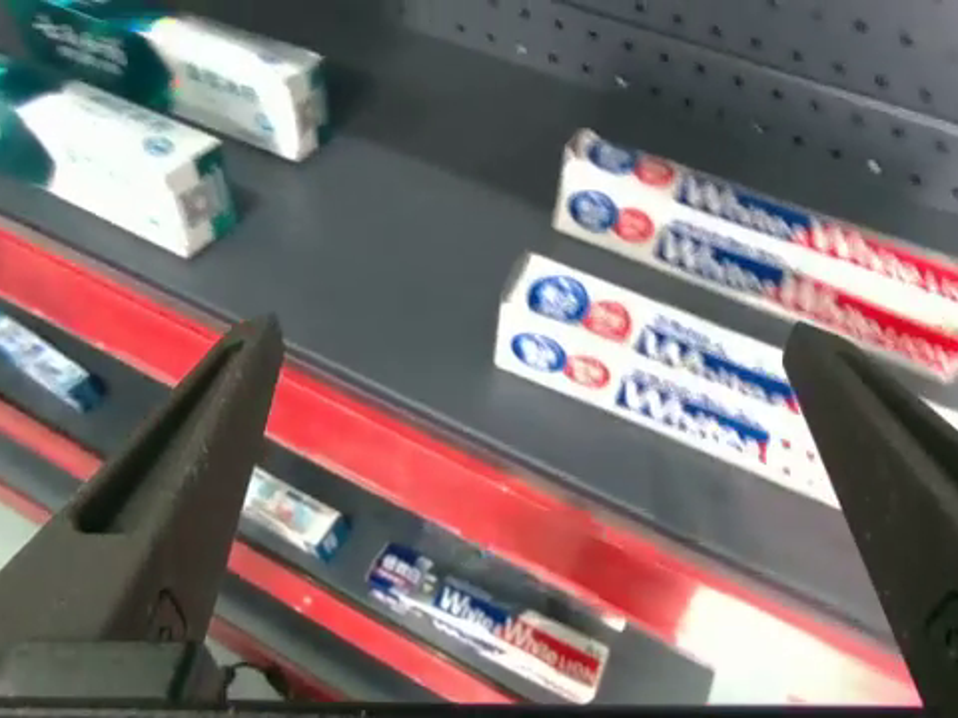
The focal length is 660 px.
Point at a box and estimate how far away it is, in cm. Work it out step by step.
Position in the image: (807, 268)
Opposite edges: (763, 309), (798, 207)
Size in the image = √((798 - 763)² + (309 - 207)²) = 108 px
Physical size ≈ 5.2 cm
Distance = focal length × physical size / size in the image = 660 × 5.2 / 108 = 31.8 cm
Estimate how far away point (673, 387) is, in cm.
26.4
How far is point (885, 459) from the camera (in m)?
0.094
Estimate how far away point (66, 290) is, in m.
0.332
